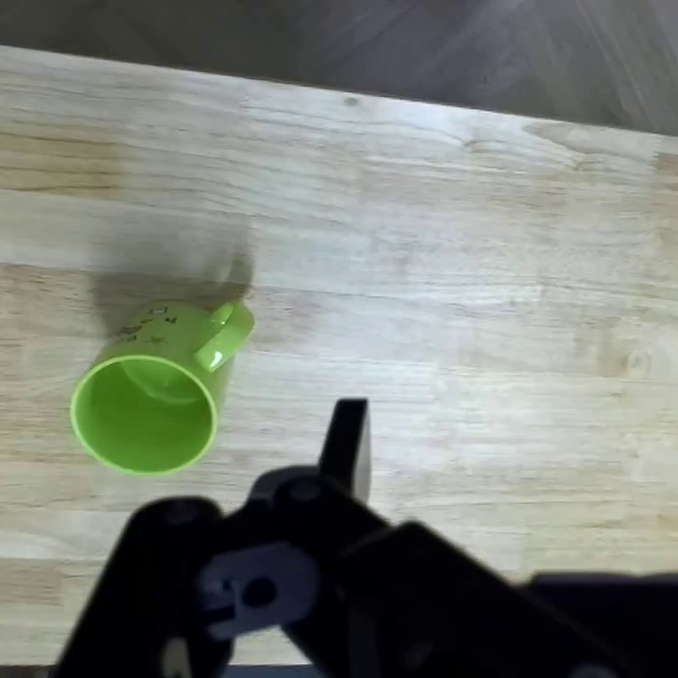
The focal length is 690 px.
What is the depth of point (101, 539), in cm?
56.6
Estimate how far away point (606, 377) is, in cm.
56.0
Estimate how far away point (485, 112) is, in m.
0.464
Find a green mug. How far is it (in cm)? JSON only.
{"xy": [147, 401], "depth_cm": 49.6}
